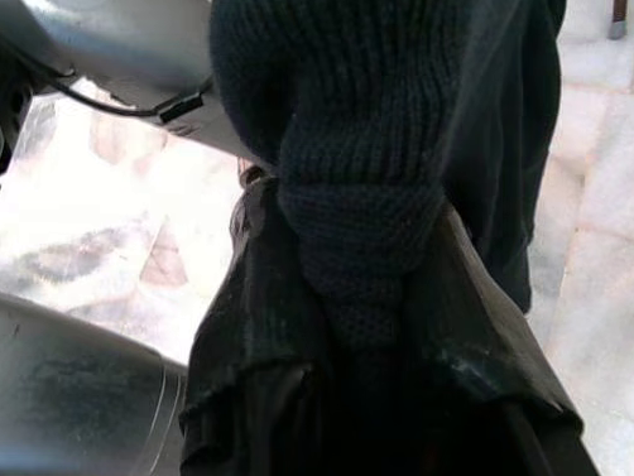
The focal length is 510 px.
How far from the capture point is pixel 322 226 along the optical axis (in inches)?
2.40

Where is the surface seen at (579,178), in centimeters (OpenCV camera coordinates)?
(44.3, -10.0, 87.6)

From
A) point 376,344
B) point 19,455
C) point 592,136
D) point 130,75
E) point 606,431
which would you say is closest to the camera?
point 376,344

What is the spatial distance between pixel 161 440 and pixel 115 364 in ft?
0.16

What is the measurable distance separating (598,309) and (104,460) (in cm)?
76.9

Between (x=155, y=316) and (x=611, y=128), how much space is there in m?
0.88

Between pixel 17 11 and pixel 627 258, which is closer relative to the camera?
pixel 17 11

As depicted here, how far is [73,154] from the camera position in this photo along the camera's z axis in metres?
1.08

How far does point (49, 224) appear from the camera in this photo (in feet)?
3.39

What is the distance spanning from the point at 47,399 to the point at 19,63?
177 millimetres

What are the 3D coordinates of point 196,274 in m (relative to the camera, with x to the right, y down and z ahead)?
(-0.228, 0.070, 0.959)

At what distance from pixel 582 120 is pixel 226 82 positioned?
0.99 metres

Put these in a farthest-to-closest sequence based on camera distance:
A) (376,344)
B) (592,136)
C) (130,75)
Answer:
(592,136), (130,75), (376,344)

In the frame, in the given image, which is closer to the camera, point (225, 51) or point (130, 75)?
point (225, 51)

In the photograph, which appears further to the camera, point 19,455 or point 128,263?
point 128,263

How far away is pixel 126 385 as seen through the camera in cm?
26.8

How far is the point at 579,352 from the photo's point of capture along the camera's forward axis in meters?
0.79

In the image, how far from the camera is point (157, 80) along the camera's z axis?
29.1 cm

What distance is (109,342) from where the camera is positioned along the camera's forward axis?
10.91 inches

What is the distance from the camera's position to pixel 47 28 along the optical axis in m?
0.25

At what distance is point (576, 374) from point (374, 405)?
0.83 meters

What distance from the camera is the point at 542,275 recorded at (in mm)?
835

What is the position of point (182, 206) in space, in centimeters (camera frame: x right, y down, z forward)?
(-26.6, -6.2, 100.6)
